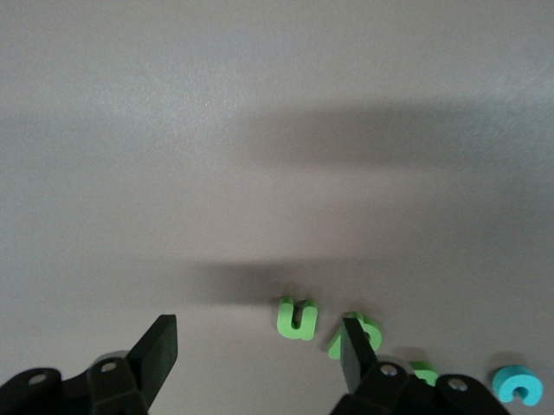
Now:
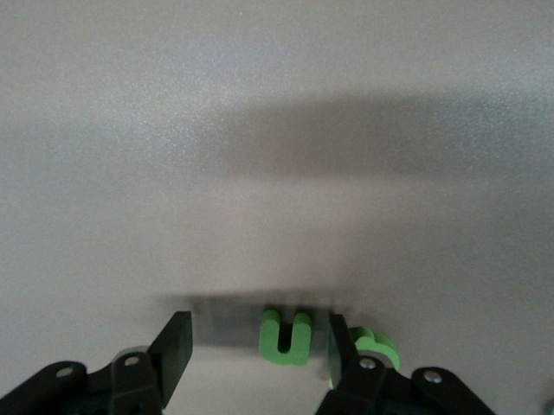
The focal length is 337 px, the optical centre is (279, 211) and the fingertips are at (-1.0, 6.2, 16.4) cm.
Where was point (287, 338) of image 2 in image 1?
[299, 317]
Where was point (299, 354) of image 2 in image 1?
[307, 330]
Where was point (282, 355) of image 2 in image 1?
[294, 330]
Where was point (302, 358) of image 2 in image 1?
[309, 333]
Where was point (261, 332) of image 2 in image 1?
[279, 313]
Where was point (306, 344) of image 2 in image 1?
[313, 322]
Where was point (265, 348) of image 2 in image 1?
[281, 325]
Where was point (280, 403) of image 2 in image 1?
[289, 367]
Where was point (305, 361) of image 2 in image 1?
[311, 336]
